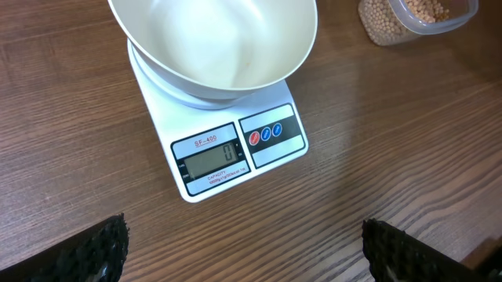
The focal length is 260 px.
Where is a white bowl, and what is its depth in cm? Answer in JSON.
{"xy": [223, 47], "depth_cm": 26.1}
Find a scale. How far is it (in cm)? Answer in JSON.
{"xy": [229, 138], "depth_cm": 26.1}
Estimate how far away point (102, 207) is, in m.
0.231
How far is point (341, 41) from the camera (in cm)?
36.5
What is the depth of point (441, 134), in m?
0.392
